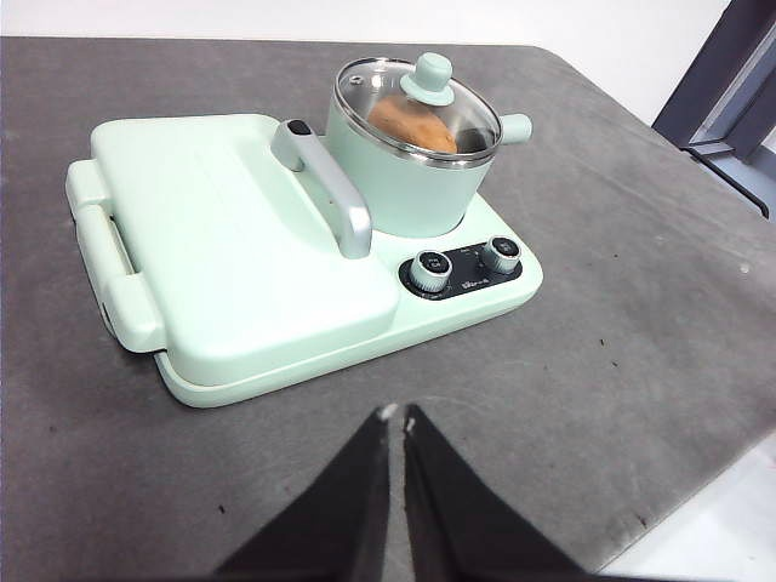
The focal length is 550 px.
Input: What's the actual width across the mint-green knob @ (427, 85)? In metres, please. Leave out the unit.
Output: 0.043
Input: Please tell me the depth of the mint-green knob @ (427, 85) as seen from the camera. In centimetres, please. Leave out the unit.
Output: 46.5
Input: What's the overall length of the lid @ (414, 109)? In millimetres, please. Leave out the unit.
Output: 151
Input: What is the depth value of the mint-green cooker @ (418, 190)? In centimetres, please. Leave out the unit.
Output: 46.3
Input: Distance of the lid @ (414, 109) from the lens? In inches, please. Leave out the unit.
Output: 18.6
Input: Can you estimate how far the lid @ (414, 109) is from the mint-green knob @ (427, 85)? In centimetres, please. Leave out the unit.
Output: 2.2
